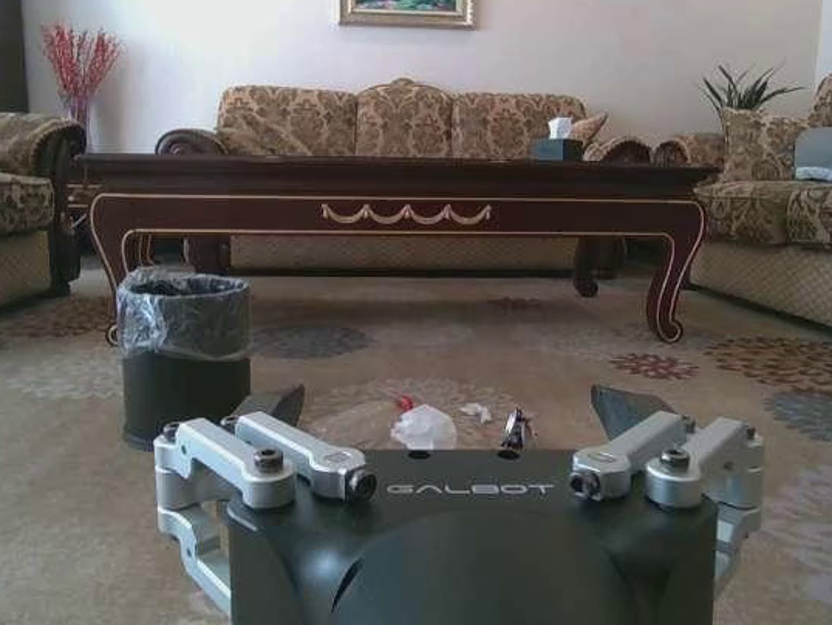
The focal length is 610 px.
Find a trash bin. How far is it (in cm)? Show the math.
Pixel: (184, 339)
Edges: (122, 358), (249, 358)
Apparent span = 249 - 122 = 127 px
Real span ≈ 20.3 cm
Depth = focal length * real span / apparent span = 610 * 20.3 / 127 = 97.5 cm
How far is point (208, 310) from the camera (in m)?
0.988
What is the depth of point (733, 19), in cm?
369.5
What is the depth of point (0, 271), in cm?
184.7
